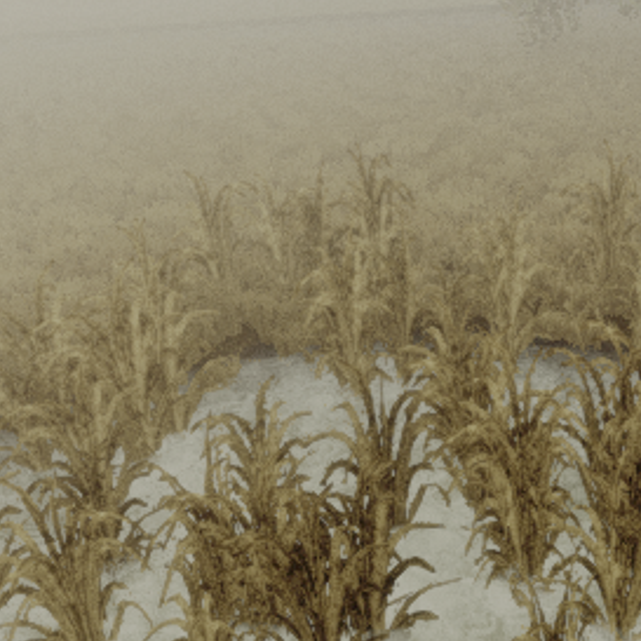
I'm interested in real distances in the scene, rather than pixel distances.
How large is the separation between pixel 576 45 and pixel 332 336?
19.0 metres

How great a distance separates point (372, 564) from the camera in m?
4.90

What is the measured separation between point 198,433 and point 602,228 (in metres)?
4.55

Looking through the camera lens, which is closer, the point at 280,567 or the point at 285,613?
the point at 280,567

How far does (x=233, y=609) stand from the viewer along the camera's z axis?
5.20m

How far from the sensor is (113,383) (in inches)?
251

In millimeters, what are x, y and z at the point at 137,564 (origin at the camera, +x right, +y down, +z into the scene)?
(-1335, 1803, 6233)

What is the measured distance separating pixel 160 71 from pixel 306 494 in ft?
71.0

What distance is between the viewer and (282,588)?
4529mm

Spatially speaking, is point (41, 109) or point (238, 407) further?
point (41, 109)

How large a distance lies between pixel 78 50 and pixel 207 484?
31594 mm

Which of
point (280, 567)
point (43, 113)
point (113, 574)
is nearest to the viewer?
point (280, 567)

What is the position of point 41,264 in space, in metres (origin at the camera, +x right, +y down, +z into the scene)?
(-3.56, -0.81, 10.36)

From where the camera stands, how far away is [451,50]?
911 inches

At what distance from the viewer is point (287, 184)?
39.8ft

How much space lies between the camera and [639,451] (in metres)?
4.92

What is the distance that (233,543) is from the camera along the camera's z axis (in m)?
4.82

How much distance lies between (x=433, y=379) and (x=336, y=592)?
1770mm

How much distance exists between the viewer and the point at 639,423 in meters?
4.80

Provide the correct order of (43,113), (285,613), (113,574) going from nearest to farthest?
1. (285,613)
2. (113,574)
3. (43,113)

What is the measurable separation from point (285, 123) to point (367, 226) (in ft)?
32.4

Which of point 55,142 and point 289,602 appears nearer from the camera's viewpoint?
point 289,602

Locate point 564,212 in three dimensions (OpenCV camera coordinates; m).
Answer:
(3.36, -1.50, 9.84)
